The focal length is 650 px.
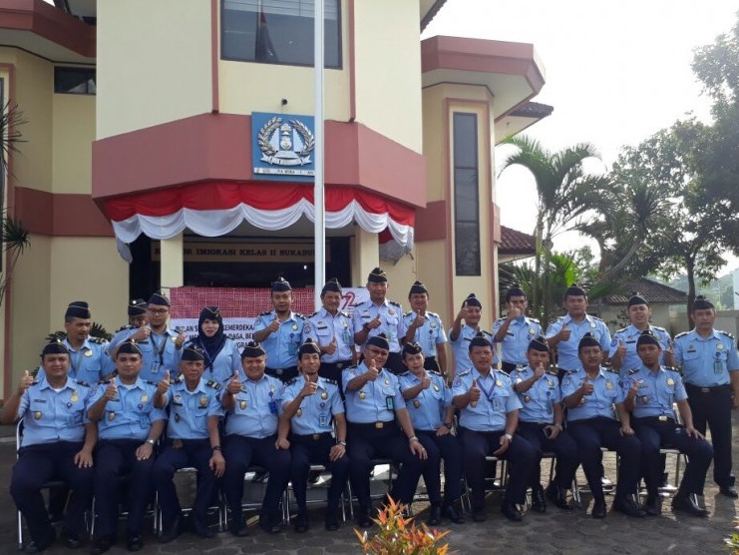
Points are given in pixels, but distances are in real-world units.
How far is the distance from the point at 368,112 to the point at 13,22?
552 centimetres

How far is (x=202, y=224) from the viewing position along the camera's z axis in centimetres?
797

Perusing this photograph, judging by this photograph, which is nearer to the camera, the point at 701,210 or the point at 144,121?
the point at 144,121

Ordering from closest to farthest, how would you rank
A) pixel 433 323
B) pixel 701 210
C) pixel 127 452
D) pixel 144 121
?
pixel 127 452 → pixel 433 323 → pixel 144 121 → pixel 701 210

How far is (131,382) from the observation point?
15.7 ft

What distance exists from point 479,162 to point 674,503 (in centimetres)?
734

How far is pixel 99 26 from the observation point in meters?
8.44

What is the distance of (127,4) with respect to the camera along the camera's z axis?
8425 millimetres

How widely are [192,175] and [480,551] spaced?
5452mm

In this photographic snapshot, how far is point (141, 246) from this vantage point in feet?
35.6

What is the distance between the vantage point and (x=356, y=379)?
5.01 meters

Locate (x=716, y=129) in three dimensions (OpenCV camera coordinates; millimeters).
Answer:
(7167, -3059, 13607)

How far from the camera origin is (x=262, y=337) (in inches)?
221

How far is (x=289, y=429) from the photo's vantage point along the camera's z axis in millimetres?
5028

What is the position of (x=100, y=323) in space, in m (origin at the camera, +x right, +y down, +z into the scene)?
(-4.39, 0.75, 10.61)

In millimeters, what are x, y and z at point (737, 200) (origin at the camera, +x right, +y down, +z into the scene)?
(7463, -1568, 13368)

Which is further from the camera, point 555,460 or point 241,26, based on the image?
point 241,26

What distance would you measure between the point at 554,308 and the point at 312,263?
4.43 m

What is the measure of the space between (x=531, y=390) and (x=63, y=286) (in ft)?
27.1

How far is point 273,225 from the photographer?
807cm

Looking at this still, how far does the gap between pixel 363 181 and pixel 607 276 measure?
7.06m

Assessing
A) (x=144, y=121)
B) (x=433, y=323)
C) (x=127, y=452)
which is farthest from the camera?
(x=144, y=121)

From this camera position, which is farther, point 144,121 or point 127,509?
point 144,121
